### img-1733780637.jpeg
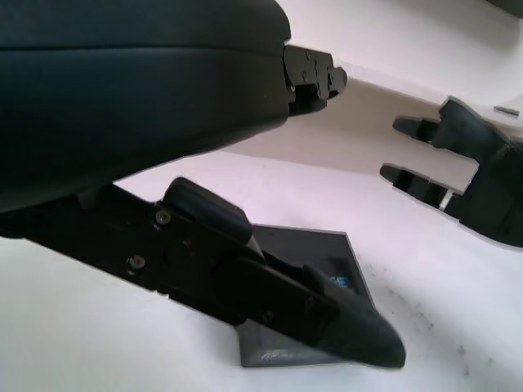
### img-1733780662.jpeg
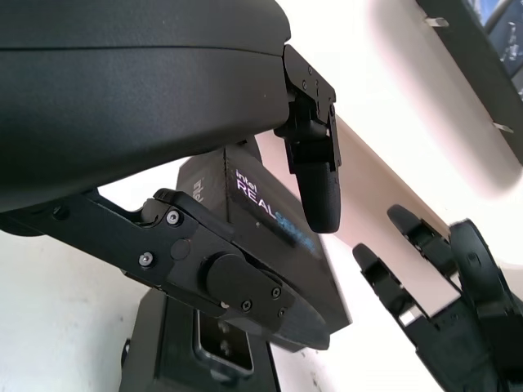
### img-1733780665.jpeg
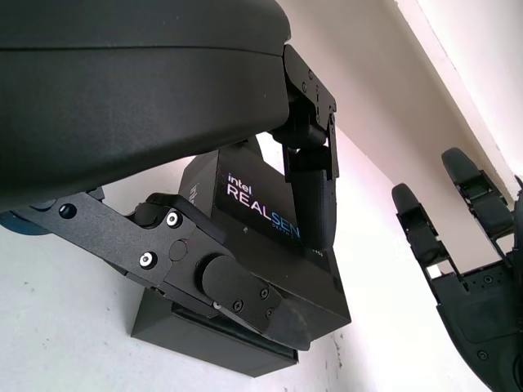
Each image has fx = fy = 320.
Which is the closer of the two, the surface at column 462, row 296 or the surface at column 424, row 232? The surface at column 462, row 296
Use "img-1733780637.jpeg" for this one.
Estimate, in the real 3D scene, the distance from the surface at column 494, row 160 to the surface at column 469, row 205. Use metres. 0.045 metres
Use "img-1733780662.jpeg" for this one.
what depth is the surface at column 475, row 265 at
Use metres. 0.221 metres
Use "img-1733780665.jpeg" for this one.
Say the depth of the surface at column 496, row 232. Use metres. 0.240 metres
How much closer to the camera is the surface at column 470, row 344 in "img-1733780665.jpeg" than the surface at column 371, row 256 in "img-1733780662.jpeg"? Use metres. 0.110 metres
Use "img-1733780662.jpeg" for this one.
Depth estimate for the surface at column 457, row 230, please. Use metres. 0.229 metres
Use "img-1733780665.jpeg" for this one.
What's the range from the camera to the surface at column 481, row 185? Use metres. 0.265 metres
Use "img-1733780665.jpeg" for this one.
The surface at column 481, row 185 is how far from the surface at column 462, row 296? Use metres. 0.097 metres
